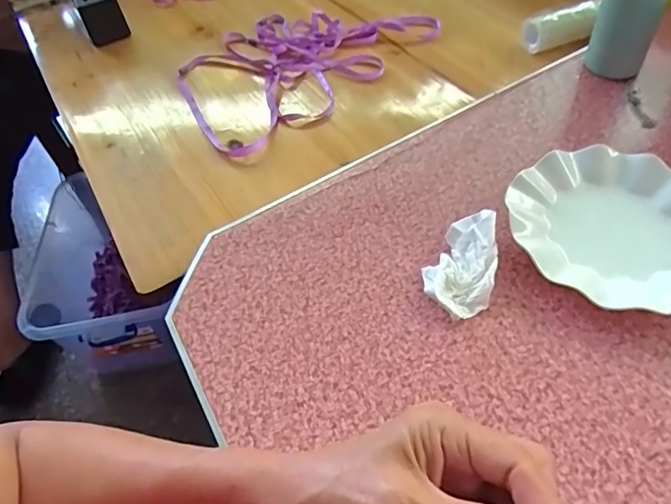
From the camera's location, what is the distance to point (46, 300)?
4.475 feet

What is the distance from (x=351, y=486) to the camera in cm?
23.9

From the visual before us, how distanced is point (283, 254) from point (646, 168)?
14.39 inches

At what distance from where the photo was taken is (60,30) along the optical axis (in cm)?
90.7

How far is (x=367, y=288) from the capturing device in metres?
0.459

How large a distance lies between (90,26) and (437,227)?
2.294 ft

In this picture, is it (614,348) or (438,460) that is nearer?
(438,460)

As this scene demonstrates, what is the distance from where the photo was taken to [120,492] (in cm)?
30.4

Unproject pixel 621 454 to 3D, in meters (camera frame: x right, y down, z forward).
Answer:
(0.199, 0.139, 0.362)

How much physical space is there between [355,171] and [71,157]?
112.0 cm

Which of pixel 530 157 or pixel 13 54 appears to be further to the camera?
pixel 13 54

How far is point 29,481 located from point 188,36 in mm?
703

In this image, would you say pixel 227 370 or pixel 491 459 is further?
pixel 227 370

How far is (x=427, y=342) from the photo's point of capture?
42.5 cm

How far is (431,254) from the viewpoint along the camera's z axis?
1.557 ft

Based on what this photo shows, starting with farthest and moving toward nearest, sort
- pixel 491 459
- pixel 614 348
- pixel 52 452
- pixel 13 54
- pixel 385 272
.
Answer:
pixel 13 54 → pixel 385 272 → pixel 614 348 → pixel 52 452 → pixel 491 459

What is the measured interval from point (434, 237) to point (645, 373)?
0.658 feet

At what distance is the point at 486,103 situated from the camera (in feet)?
1.922

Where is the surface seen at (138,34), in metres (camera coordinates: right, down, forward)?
(-0.324, -0.358, 0.818)

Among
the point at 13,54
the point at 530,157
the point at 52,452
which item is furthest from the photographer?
the point at 13,54

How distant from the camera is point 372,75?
2.238ft

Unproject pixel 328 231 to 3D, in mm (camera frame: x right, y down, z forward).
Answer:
(-7, -21, 502)

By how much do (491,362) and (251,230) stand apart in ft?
0.848
